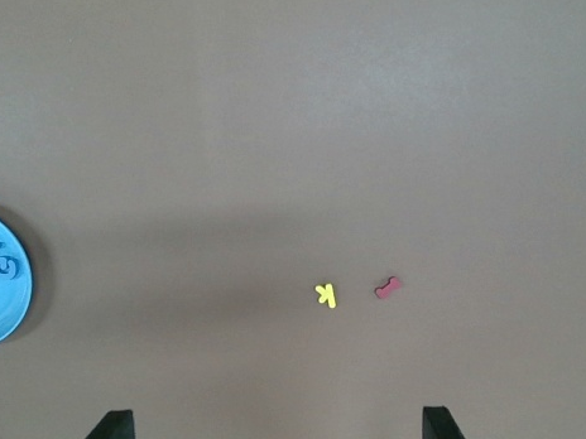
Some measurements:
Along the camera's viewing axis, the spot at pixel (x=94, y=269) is 65.0 cm out.
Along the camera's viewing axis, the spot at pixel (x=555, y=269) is 62.8 cm out.
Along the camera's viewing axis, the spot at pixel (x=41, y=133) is 62.3 cm out.
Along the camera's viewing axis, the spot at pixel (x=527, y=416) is 66.5 cm out.
